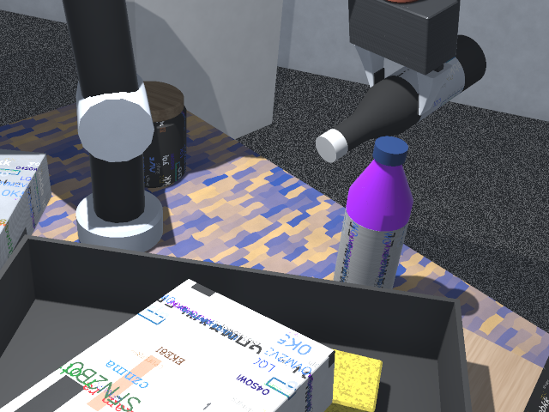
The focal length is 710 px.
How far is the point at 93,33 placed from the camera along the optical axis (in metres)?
0.62

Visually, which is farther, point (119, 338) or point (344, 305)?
point (344, 305)

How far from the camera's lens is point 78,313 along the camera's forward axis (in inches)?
26.85

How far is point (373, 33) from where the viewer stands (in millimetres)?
713

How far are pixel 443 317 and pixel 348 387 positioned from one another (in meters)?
0.11

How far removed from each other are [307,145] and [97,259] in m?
1.90

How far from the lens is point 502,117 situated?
9.267 feet

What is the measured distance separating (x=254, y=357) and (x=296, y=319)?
0.13 meters

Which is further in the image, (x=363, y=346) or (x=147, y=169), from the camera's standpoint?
(x=147, y=169)

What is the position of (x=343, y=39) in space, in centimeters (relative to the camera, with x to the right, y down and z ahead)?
(28.1, -67.8, 287.3)

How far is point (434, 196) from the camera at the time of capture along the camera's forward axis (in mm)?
2325

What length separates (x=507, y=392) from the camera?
0.65 meters

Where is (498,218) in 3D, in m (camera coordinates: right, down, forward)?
(0.722, 0.040, 2.257)

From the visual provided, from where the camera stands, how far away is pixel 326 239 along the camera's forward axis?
2.657ft

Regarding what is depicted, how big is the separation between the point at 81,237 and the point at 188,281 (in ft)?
0.61

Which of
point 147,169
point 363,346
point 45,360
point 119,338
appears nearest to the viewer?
point 119,338

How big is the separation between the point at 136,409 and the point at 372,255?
10.60 inches

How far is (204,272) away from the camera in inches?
25.55

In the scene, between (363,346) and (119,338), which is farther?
(363,346)

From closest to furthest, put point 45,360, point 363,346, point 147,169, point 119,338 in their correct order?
1. point 119,338
2. point 45,360
3. point 363,346
4. point 147,169

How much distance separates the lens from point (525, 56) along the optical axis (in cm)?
270.8

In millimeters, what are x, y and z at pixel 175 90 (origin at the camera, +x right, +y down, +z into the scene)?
(-117, -136, 842)

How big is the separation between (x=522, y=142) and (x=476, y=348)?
2.16m
